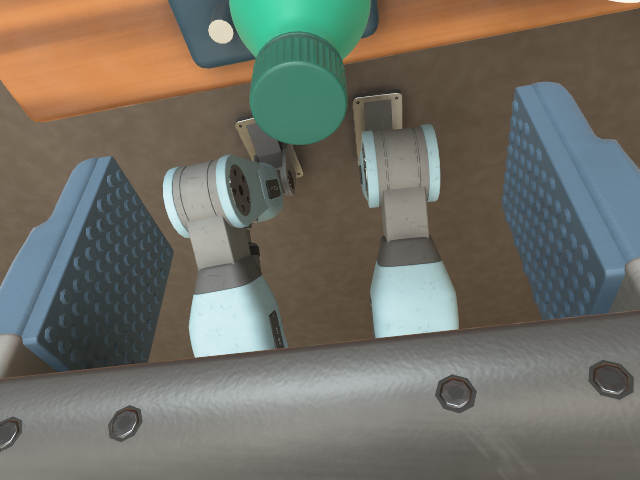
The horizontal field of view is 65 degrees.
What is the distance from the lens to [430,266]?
803 mm

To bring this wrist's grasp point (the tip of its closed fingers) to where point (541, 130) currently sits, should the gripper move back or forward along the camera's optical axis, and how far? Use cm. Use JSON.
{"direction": "back", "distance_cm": 3.2}

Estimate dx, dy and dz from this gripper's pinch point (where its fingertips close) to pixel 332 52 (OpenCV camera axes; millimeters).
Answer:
(5, -46, 34)

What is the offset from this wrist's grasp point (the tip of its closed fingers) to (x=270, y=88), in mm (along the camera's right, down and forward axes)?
(-15, -32, 27)

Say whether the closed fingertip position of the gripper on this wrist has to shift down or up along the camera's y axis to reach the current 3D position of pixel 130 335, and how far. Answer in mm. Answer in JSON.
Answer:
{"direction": "down", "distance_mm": 38}

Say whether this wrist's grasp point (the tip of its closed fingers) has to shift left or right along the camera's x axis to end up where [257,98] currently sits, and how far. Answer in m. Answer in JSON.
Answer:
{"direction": "left", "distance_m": 0.019}

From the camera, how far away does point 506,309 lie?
204.2 cm

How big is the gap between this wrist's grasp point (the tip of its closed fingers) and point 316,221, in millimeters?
1496

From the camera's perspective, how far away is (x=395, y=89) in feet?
4.132

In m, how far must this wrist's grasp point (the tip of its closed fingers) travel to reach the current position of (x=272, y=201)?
0.942

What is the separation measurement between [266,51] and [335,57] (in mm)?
23

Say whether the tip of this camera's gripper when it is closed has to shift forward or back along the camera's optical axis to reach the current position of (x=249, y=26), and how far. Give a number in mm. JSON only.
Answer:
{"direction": "forward", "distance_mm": 60}

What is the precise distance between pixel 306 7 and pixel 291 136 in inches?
1.85

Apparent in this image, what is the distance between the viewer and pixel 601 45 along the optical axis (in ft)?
3.891

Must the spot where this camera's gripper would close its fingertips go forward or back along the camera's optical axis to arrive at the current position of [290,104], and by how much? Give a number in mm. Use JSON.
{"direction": "forward", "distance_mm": 32}

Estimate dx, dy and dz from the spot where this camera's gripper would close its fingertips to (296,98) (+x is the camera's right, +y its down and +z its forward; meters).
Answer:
(-0.007, -0.030, 0.030)

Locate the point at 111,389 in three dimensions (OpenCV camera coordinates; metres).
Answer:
(-0.029, 0.021, 0.071)

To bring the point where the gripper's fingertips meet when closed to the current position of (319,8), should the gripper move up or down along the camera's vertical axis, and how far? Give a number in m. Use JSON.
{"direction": "up", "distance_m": 0.067}

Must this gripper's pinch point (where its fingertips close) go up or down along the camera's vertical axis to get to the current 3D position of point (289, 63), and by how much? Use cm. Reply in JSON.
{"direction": "up", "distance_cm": 3.8}
